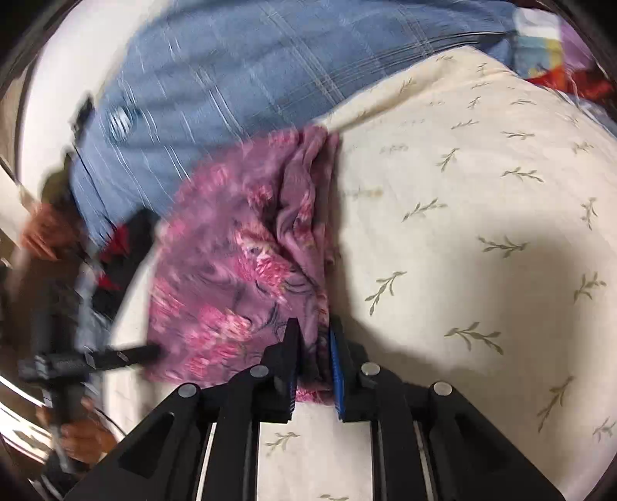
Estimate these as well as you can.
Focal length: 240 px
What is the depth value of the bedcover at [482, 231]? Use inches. 3.7 in
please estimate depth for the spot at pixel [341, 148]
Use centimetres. 21.6 cm
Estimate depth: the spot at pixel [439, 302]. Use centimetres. 9.4 cm
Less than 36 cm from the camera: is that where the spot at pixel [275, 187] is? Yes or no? Yes
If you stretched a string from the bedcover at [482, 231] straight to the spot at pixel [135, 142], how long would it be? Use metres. 0.571 m
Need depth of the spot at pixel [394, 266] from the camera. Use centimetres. 11.7 cm
